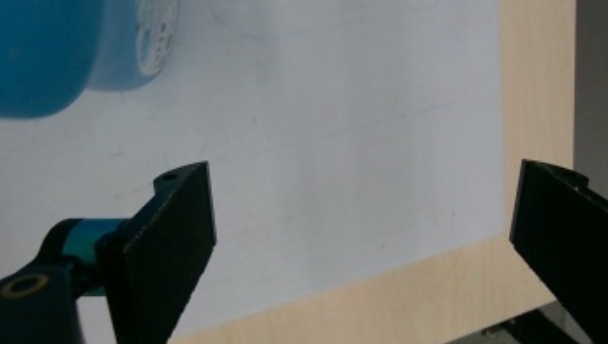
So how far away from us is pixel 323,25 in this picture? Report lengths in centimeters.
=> about 24.8 cm
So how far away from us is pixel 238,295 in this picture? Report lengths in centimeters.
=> about 29.0 cm
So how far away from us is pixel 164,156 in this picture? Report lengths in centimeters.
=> about 25.1 cm
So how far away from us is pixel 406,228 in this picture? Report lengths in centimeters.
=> about 30.6 cm
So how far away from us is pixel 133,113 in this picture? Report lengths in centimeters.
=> about 24.0 cm
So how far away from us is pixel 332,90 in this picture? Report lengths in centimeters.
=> about 26.2 cm
